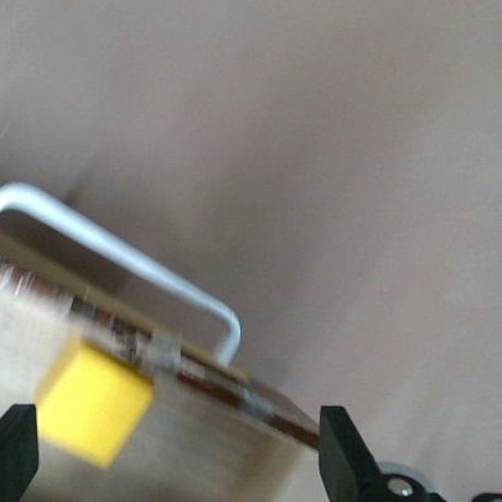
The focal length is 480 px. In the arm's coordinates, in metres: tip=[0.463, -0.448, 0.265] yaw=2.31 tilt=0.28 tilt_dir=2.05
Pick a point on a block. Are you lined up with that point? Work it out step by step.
Block: pixel (91, 403)
Spot straight below the gripper: (139, 321)
Error right in the picture ≈ -0.029 m
Error up in the picture ≈ -0.047 m
Picture right, in the arm's axes = (cos(yaw), sin(yaw)) = (cos(2.31), sin(2.31)) = (-0.674, 0.739)
Picture up, in the arm's axes = (-sin(yaw), cos(yaw)) = (-0.739, -0.674)
Move = error right × picture right + error up × picture up = -0.029 × (-0.674, 0.739) + (-0.047) × (-0.739, -0.674) = (0.054, 0.010) m
New position = tip + move = (0.463, -0.448) + (0.054, 0.010) = (0.517, -0.438) m
Distance to move = √(0.054² + 0.010²) = 0.055 m
Lined up (within 0.02 m)? 0.055 ≥ 0.02, so no
